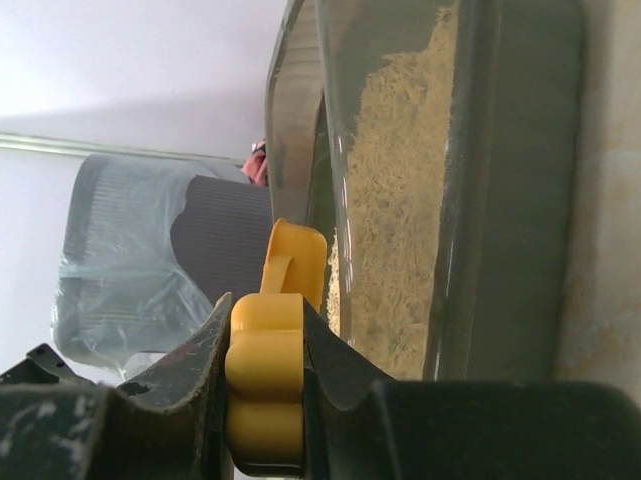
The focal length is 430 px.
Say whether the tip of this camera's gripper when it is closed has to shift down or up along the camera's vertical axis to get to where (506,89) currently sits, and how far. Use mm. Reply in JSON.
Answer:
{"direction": "up", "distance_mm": 74}

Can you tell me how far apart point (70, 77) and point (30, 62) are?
0.07m

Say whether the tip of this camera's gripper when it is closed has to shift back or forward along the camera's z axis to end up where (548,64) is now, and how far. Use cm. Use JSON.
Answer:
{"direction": "forward", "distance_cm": 2.2}

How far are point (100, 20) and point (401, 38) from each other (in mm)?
538

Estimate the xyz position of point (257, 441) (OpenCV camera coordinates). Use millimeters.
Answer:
(-14, 45, 94)

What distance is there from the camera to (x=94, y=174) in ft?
1.48

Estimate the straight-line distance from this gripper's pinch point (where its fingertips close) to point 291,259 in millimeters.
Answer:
66

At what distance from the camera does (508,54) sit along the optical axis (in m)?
0.16

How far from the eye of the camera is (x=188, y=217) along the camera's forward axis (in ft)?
1.47

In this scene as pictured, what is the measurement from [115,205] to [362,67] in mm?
284

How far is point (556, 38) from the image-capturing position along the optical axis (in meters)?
0.17

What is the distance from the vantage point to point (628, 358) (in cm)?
15.4

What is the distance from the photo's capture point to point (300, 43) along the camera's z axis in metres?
0.28

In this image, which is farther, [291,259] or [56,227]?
[56,227]

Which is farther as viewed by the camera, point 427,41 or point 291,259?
point 427,41

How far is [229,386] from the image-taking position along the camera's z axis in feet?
0.32

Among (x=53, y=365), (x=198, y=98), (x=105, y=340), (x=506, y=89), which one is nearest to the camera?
(x=506, y=89)

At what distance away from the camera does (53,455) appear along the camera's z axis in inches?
1.19

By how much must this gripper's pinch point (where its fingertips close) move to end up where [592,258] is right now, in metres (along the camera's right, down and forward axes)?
(0.119, -0.014, 0.024)

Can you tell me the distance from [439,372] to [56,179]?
3.487 ft

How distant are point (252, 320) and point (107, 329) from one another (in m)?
0.38

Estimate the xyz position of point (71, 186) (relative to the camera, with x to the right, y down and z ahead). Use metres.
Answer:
(-0.584, -0.126, 0.966)

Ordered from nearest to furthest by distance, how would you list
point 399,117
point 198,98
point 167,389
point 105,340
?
point 167,389 < point 399,117 < point 105,340 < point 198,98

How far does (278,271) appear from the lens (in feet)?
0.67

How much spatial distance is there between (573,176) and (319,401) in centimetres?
15.7

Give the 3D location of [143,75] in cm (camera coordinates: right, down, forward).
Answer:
(-31.8, -29.6, 75.2)

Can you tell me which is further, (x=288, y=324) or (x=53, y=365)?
(x=53, y=365)
